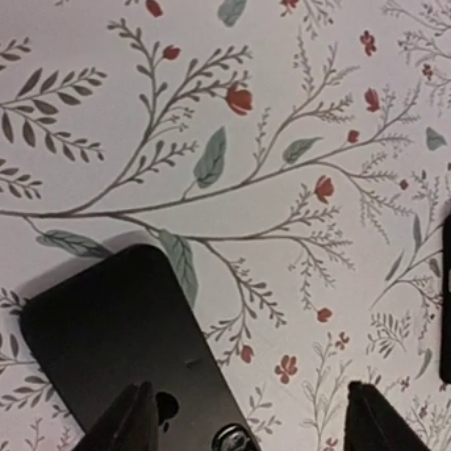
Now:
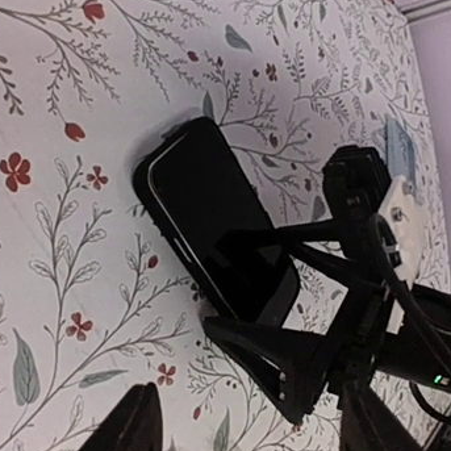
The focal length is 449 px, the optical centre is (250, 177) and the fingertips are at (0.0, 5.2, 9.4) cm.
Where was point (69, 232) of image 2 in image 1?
[324, 390]
